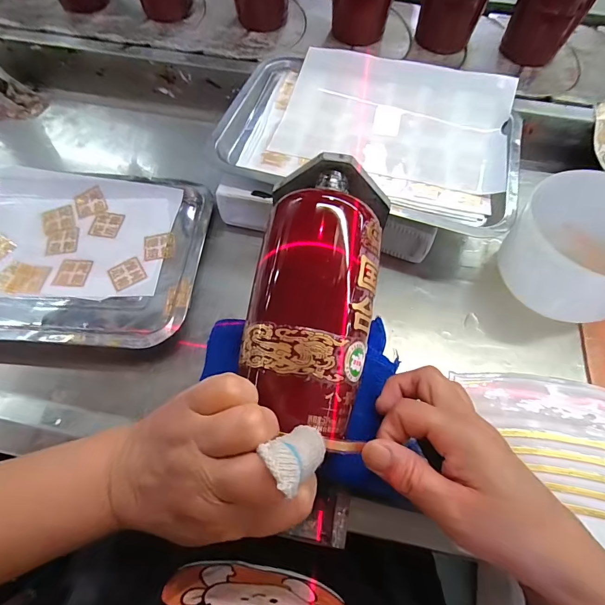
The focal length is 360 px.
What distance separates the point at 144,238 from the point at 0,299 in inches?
5.64

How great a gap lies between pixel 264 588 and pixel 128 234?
0.34 m

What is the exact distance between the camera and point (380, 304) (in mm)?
359

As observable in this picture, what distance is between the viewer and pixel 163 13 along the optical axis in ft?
1.71

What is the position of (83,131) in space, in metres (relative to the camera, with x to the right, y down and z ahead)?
(-0.281, -0.219, 0.468)

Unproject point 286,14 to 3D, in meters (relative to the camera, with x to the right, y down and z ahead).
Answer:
(-0.022, -0.414, 0.523)

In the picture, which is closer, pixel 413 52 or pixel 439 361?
pixel 439 361

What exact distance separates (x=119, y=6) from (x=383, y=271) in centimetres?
57.0

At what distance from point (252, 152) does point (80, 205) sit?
0.667 feet

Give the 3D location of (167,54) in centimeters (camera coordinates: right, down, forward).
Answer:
(-17.7, -32.6, 47.7)

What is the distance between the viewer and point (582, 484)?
287 mm

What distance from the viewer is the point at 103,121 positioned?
1.562ft

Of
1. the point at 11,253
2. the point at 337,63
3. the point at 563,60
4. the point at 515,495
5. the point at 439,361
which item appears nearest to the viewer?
the point at 515,495

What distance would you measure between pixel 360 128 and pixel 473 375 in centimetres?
27.9

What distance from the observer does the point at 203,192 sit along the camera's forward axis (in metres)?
0.40

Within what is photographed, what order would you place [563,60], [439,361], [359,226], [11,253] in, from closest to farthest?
[359,226] < [439,361] < [11,253] < [563,60]

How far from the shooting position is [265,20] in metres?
0.51

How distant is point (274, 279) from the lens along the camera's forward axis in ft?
0.79

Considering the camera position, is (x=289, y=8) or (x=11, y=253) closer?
(x=11, y=253)

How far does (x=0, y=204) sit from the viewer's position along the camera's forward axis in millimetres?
406

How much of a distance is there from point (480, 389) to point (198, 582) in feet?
0.86

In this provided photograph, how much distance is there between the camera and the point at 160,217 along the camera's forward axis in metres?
0.40

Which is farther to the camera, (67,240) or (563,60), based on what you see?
(563,60)
